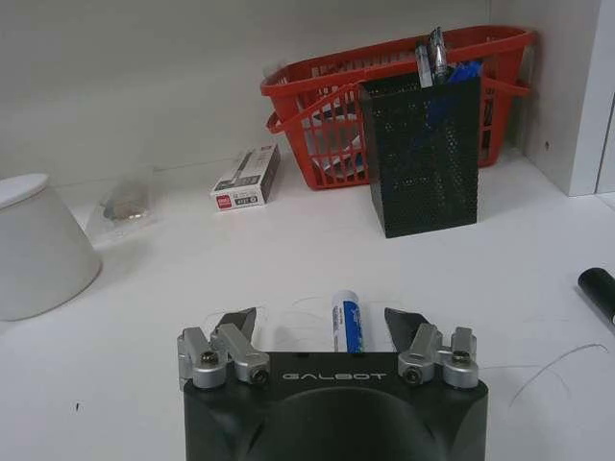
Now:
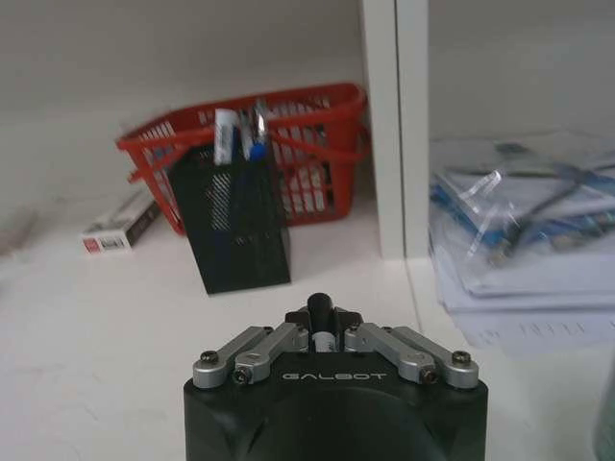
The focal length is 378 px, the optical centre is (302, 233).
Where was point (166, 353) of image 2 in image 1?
[371, 291]
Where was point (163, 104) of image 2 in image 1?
[271, 62]
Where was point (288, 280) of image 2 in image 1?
[475, 220]
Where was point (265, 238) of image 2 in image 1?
[457, 172]
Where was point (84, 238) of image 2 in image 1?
[216, 195]
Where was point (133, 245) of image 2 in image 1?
[266, 201]
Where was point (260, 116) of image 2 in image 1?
[438, 48]
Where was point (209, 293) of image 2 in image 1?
[386, 235]
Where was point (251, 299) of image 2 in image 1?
[435, 239]
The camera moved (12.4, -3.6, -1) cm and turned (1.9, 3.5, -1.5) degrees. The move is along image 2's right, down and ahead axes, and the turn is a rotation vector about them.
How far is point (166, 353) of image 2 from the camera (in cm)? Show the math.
Same point in image 1: (371, 291)
Lens distortion: small
Without the rotation = (371, 291) rotated by (-1.9, -3.5, 1.5) degrees = (346, 305)
Disparity in x = 346 - 166 = 180 px
Pixels from centre = 346 - 302 = 44 px
Depth = (focal length * move right - pixels from centre * move ahead) / disparity = (378 * 12.4 - 44 * (-1)) / 180 = (4687.2 - (-44)) / 180 = 4731.2 / 180 = 26.3 cm
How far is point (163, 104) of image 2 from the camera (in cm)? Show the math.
Same point in image 1: (271, 62)
Lens distortion: small
Without the rotation = (271, 62) rotated by (-1.9, -3.5, 1.5) degrees = (253, 75)
Disparity in x = 253 - 163 = 90 px
Pixels from centre = 253 - 302 = -49 px
Depth = (focal length * move right - pixels from centre * move ahead) / disparity = (378 * 12.4 - (-49) * (-1)) / 90 = (4687.2 - 49) / 90 = 4638.2 / 90 = 51.5 cm
